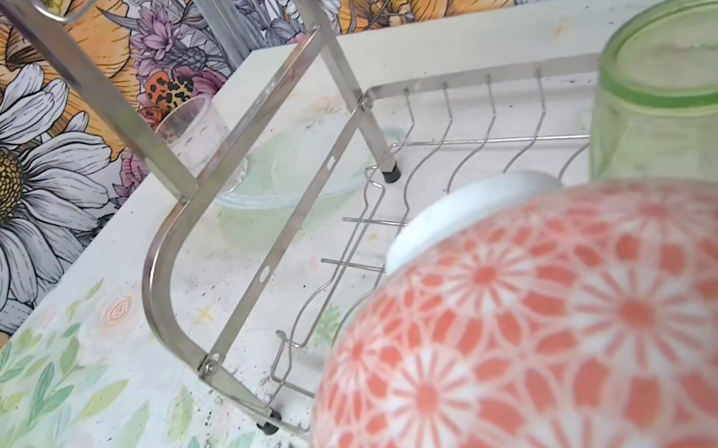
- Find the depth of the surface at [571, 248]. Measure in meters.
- 0.065 meters
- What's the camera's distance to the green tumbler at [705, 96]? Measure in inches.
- 6.3 inches
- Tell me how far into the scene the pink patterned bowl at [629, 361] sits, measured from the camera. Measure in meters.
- 0.052 meters
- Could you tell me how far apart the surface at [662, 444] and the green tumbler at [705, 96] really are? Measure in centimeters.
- 15.4 centimeters
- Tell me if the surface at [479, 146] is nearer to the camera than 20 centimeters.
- no
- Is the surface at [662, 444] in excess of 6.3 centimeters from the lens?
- no
